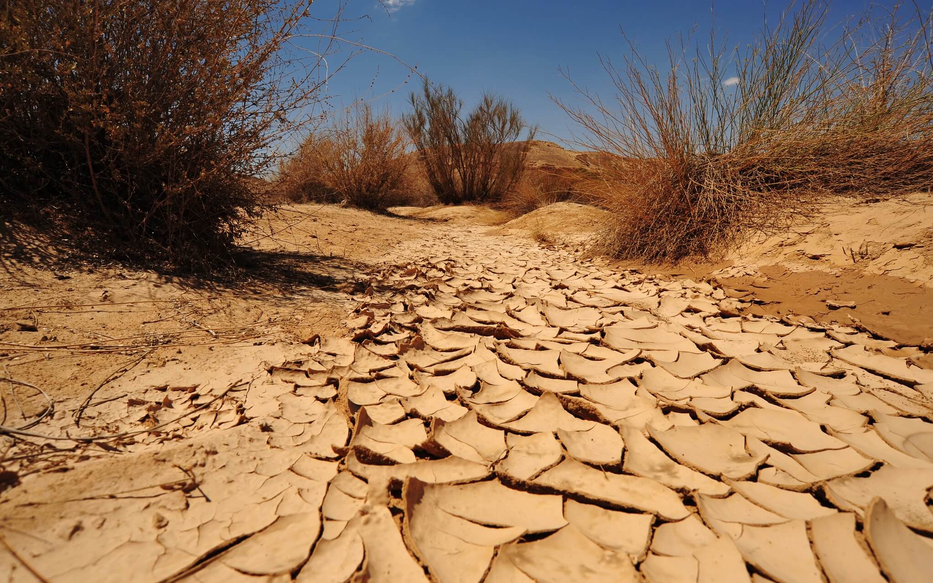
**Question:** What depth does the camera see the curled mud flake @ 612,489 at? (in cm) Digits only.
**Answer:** 51.8

